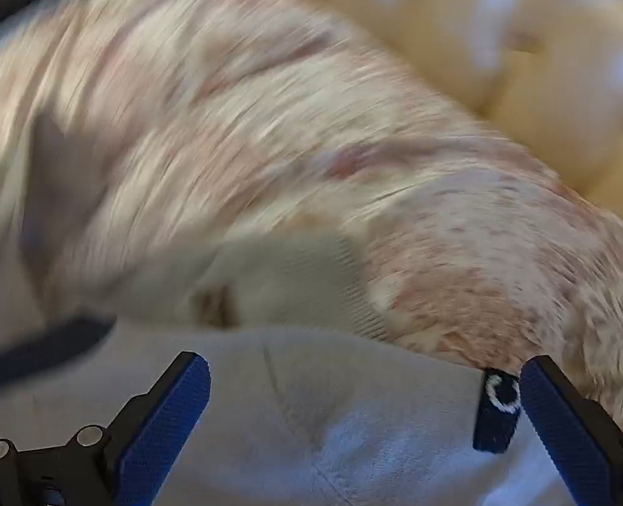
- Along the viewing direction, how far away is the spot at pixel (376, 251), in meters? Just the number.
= 0.253
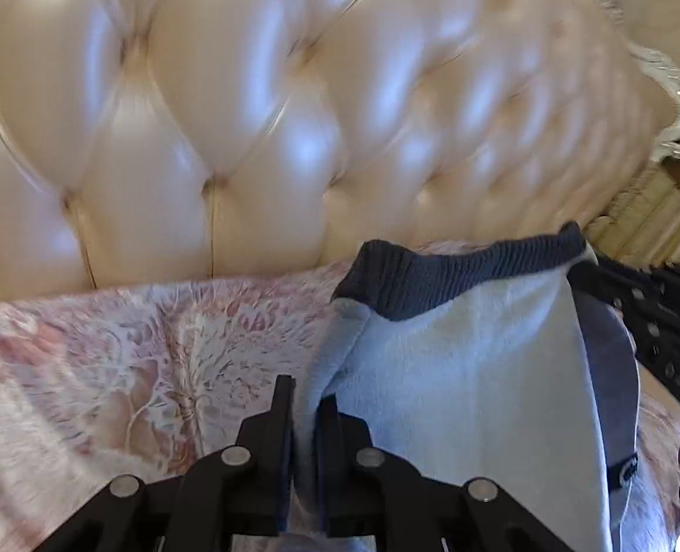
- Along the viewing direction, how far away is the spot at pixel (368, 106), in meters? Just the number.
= 0.342
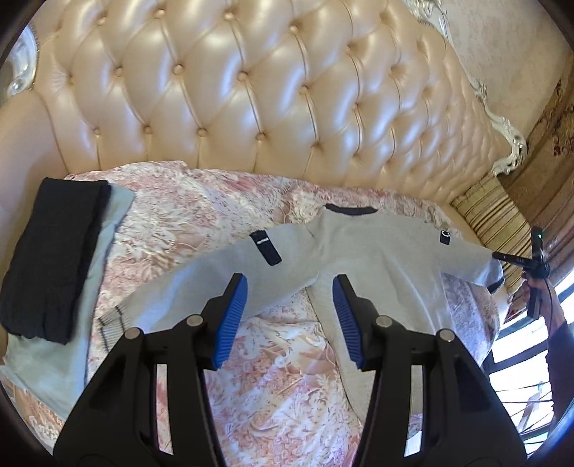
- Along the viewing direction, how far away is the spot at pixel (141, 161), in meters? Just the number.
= 0.426
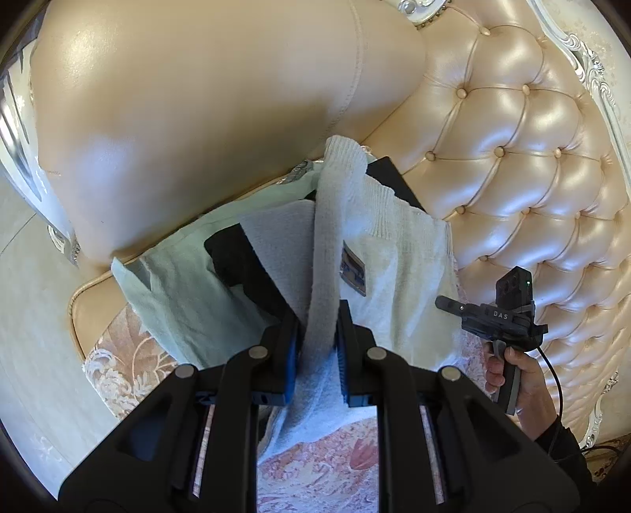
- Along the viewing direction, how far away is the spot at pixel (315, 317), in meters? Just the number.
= 0.101
